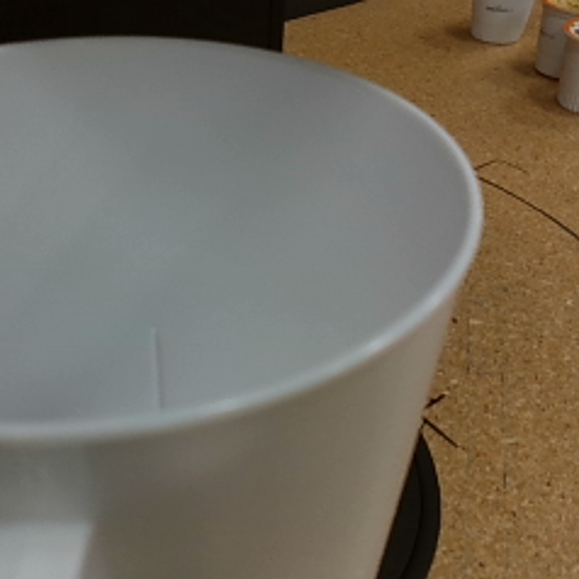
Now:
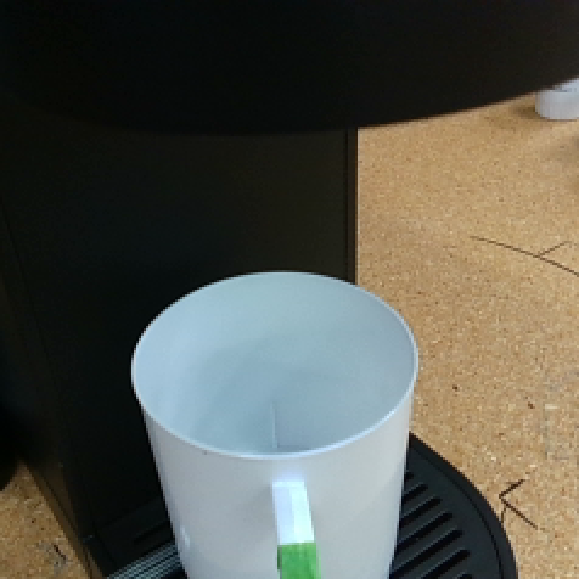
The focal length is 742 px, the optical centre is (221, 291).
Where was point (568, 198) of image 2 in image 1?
[500, 118]
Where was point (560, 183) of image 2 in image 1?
[493, 103]
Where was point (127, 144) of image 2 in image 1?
out of view
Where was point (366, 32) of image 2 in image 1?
moved
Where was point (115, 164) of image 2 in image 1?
out of view
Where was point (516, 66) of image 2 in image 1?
out of view
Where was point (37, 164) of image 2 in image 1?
out of view
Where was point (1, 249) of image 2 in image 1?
out of view
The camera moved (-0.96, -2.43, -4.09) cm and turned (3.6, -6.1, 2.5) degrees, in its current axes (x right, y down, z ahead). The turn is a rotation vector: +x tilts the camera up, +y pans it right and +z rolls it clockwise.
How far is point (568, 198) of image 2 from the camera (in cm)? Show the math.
Match in image 1: (500, 118)
Lens distortion: small
With the camera's turn undone = (500, 118) rotated by (-3.6, 6.1, -2.5) degrees = (583, 146)
Disparity in y = 146 - 198 = -52 px
Pixels from centre = 146 - 291 = -145 px
Depth = (focal length * move down - pixels from centre * move ahead) / disparity = (742 * (-2.43) - (-145) * (-4.09)) / (-52) = (-1803.06 - 593.05) / (-52) = -2396.11 / (-52) = 46.1 cm
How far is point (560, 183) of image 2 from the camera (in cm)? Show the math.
Match in image 1: (493, 103)
Lens distortion: small
With the camera's turn undone = (493, 103) rotated by (-3.6, 6.1, -2.5) degrees = (574, 131)
Disparity in y = 131 - 183 = -52 px
Pixels from centre = 131 - 291 = -160 px
Depth = (focal length * move down - pixels from centre * move ahead) / disparity = (742 * (-2.43) - (-160) * (-4.09)) / (-52) = (-1803.06 - 654.4) / (-52) = -2457.46 / (-52) = 47.3 cm
